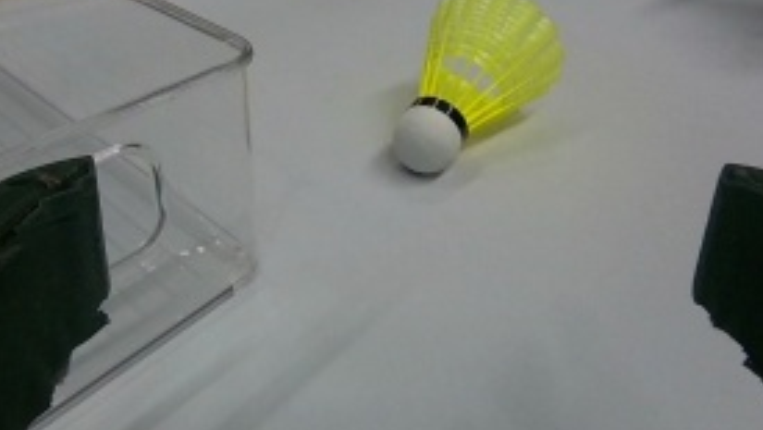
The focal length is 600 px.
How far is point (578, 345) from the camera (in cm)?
17.9
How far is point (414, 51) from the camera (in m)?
0.338
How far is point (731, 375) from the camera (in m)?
0.172
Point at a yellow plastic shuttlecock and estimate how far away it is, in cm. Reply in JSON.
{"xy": [492, 45], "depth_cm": 25.1}
